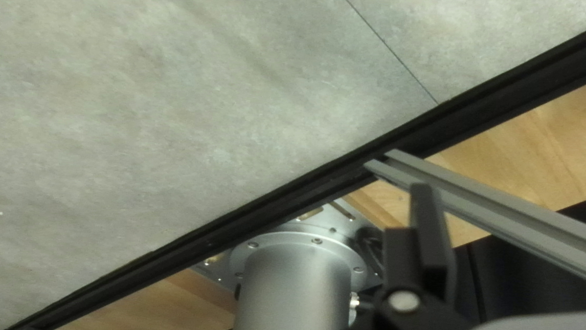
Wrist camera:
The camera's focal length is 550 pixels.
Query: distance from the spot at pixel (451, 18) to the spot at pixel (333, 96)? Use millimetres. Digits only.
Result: 89
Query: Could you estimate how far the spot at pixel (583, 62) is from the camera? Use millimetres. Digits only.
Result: 289
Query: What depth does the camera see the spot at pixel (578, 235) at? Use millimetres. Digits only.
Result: 231
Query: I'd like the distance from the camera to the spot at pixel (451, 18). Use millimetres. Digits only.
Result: 300
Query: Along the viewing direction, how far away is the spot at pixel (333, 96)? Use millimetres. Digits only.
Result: 354
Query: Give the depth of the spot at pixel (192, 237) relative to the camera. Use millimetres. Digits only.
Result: 488
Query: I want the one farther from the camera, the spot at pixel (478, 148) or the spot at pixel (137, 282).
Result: spot at pixel (137, 282)
